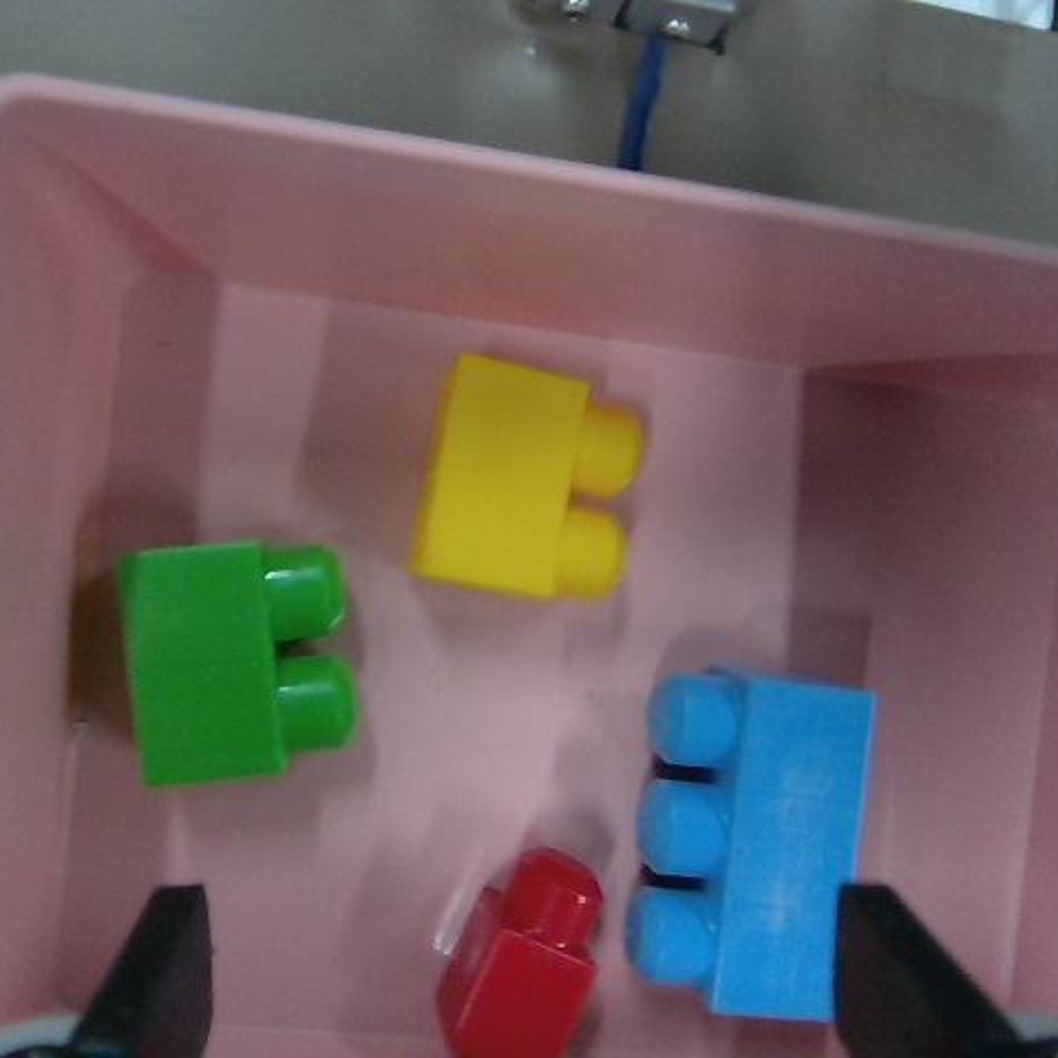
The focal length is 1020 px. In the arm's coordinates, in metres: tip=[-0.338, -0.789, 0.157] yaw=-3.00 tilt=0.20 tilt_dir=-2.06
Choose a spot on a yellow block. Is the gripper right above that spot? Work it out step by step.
Yellow block: at (524, 438)
Where the gripper would land: (436, 745)
Error right in the image: about 0.023 m
Error up in the image: about 0.088 m
Image right, in the arm's axes = (cos(yaw), sin(yaw)) = (cos(-3.00), sin(-3.00)) = (-0.990, -0.141)
Image up, in the arm's axes = (-sin(yaw), cos(yaw)) = (0.141, -0.990)
Move = error right * image right + error up * image up = 0.023 * (-0.990, -0.141) + 0.088 * (0.141, -0.990) = (-0.010, -0.090) m
New position = tip + move = (-0.338, -0.789) + (-0.010, -0.090) = (-0.348, -0.879) m
Length of the move = sqrt((-0.010)^2 + (-0.090)^2) = 0.091 m
Lined up (within 0.02 m)? 0.091 >= 0.02, so no
